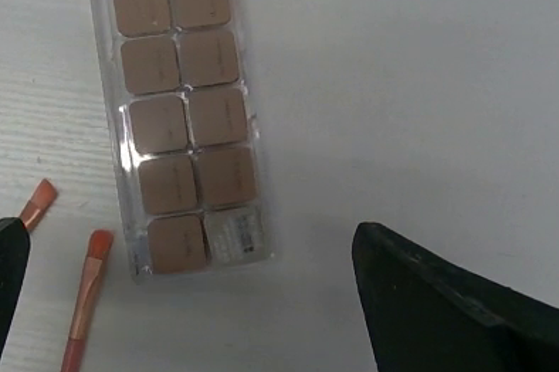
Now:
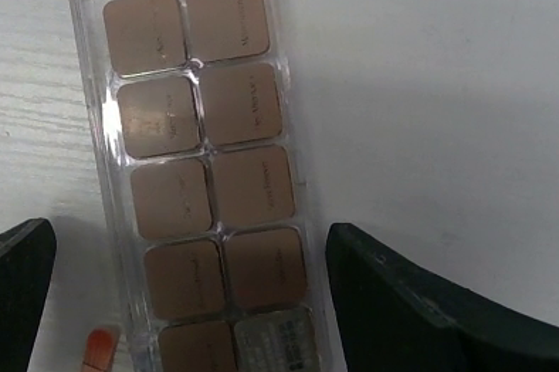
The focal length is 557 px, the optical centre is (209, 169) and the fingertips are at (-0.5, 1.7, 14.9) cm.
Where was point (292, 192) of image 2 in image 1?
[246, 123]
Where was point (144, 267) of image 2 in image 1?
[137, 175]
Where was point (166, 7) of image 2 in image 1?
out of view
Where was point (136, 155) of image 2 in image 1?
[134, 92]
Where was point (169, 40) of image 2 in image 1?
[159, 12]
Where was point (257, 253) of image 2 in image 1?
[221, 166]
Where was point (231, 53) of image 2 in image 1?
[204, 21]
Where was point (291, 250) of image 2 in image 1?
[245, 164]
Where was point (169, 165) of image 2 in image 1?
[158, 98]
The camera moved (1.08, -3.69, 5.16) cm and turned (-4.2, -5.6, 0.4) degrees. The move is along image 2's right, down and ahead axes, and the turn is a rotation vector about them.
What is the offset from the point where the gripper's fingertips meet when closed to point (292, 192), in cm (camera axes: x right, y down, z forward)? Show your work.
Same point in image 1: (246, 123)
Lens distortion: small
With the camera's turn undone = (246, 123) rotated by (4.2, 5.6, -0.4) degrees = (301, 80)
Parallax in y = 80 - 192 = -112 px
Pixels from centre = 80 - 169 = -89 px
Depth = (focal length · move down - pixels from centre · move ahead) / parallax = (557 · (-3.69) - (-89) · 5.16) / (-112) = (-2055.33 - (-459.24)) / (-112) = -1596.09 / (-112) = 14.3 cm
Right of the camera = (x - centre x) · depth / focal length = (292 - 209) · 14.3 / 557 = 2.1 cm
Down from the camera = (y - centre y) · depth / focal length = (192 - 169) · 14.3 / 557 = 0.6 cm
Offset = (right, down, depth) - fingertips = (2.1, 0.6, 14.3) - (-0.5, 1.7, 14.9) = (2.6, -1.1, -0.6) cm
Between the fingers? maybe
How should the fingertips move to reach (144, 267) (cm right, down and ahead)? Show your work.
Same point in image 1: (137, 175)
Lens distortion: small
With the camera's turn undone = (137, 175) rotated by (4.2, 5.6, -0.4) degrees = (192, 135)
Parallax in y = 135 - 267 = -132 px
Pixels from centre = 135 - 169 = -34 px
Depth = (focal length · move down - pixels from centre · move ahead) / parallax = (557 · (-3.69) - (-34) · 5.16) / (-132) = (-2055.33 - (-175.44)) / (-132) = -1879.89 / (-132) = 14.2 cm
Right of the camera = (x - centre x) · depth / focal length = (144 - 209) · 14.2 / 557 = -1.7 cm
Down from the camera = (y - centre y) · depth / focal length = (267 - 169) · 14.2 / 557 = 2.5 cm
Offset = (right, down, depth) - fingertips = (-1.7, 2.5, 14.2) - (-0.5, 1.7, 14.9) = (-1.2, 0.8, -0.7) cm
Between the fingers? yes
